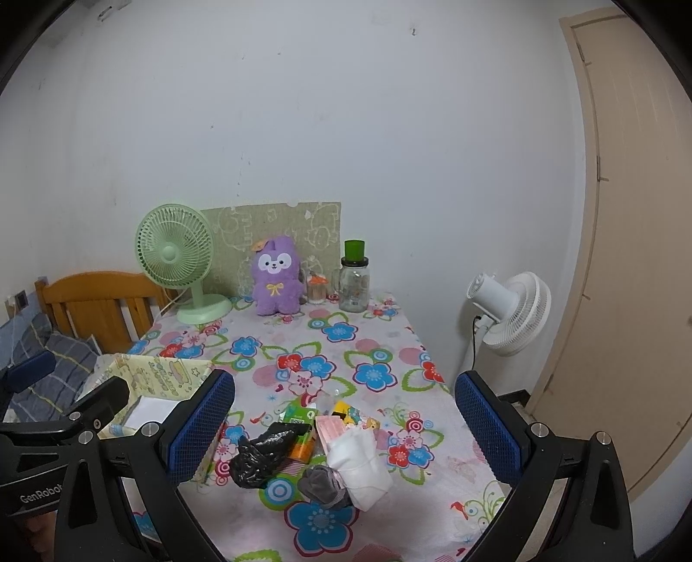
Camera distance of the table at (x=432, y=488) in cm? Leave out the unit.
25.4

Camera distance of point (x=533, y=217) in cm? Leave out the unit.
79.1

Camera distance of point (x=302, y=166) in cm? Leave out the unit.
68.5

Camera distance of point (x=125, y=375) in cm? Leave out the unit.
32.3

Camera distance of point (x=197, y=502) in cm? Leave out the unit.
21.6

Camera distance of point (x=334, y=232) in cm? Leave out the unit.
77.0

